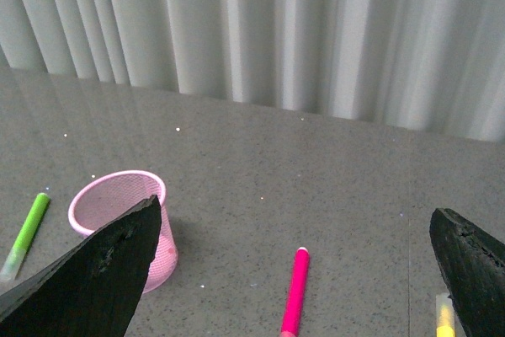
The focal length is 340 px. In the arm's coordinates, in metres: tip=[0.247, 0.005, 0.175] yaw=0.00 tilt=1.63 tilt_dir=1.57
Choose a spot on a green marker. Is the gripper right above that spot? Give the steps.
Green marker: at (23, 240)
Spot straight below the gripper: below the image
Error right in the image ≈ -0.310 m
Error up in the image ≈ 0.222 m
Image right, in the arm's axes = (cos(yaw), sin(yaw)) = (cos(0.00), sin(0.00)) = (1.000, 0.000)
Image up, in the arm's axes = (-sin(yaw), cos(yaw)) = (0.000, 1.000)
Move = error right × image right + error up × image up = -0.310 × (1.000, 0.000) + 0.222 × (0.000, 1.000) = (-0.310, 0.222) m
Goal = tip + move = (0.247, 0.005) + (-0.310, 0.222) = (-0.063, 0.227) m
Length of the move = √((-0.310)² + 0.222²) = 0.381 m
Lined up (within 0.02 m)? 0.381 ≥ 0.02, so no
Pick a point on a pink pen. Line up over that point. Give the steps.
Pink pen: at (295, 305)
Spot straight below the gripper: below the image
Error right in the image ≈ 0.010 m
Error up in the image ≈ 0.140 m
Image right, in the arm's axes = (cos(yaw), sin(yaw)) = (cos(0.00), sin(0.00)) = (1.000, 0.000)
Image up, in the arm's axes = (-sin(yaw), cos(yaw)) = (0.000, 1.000)
Move = error right × image right + error up × image up = 0.010 × (1.000, 0.000) + 0.140 × (0.000, 1.000) = (0.010, 0.140) m
Goal = tip + move = (0.247, 0.005) + (0.010, 0.140) = (0.257, 0.145) m
Length of the move = √(0.010² + 0.140²) = 0.140 m
Lined up already (within 0.02 m)? 0.140 ≥ 0.02, so no
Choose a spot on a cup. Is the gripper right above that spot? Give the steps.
Cup: at (114, 193)
Spot straight below the gripper: below the image
Error right in the image ≈ -0.180 m
Error up in the image ≈ 0.218 m
Image right, in the arm's axes = (cos(yaw), sin(yaw)) = (cos(0.00), sin(0.00)) = (1.000, 0.000)
Image up, in the arm's axes = (-sin(yaw), cos(yaw)) = (0.000, 1.000)
Move = error right × image right + error up × image up = -0.180 × (1.000, 0.000) + 0.218 × (0.000, 1.000) = (-0.180, 0.218) m
Goal = tip + move = (0.247, 0.005) + (-0.180, 0.218) = (0.067, 0.223) m
Length of the move = √((-0.180)² + 0.218²) = 0.283 m
Lined up (within 0.02 m)? 0.283 ≥ 0.02, so no
